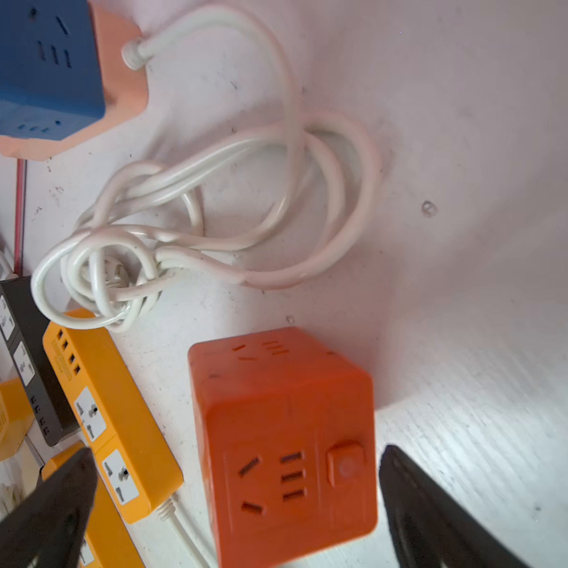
Prompt: left or right of the gripper, the cube at (x=286, y=442)?
[A] right
[B] left
Response: A

Prompt: Please tell me the depth of the cube at (x=286, y=442) as seen from the camera.
[A] 29.2cm
[B] 17.3cm
[C] 49.5cm
[D] 10.2cm
Response: D

